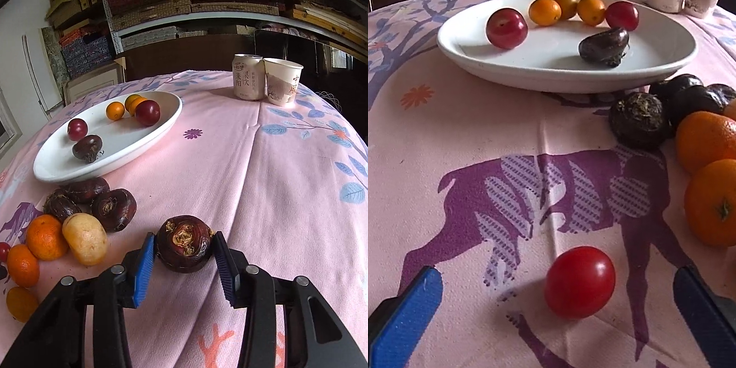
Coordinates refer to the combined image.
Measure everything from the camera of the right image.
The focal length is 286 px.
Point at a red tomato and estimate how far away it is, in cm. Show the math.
Pixel: (580, 282)
Edges: (545, 300), (614, 265)
Span in the image = sqrt((614 - 545)^2 + (300 - 265)^2) = 77 px
Real span ≈ 3.0 cm
Distance = focal length * real span / span in the image = 286 * 3.0 / 77 = 11.1 cm
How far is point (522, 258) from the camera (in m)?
0.134
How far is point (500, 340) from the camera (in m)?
0.110
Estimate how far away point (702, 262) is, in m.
0.132
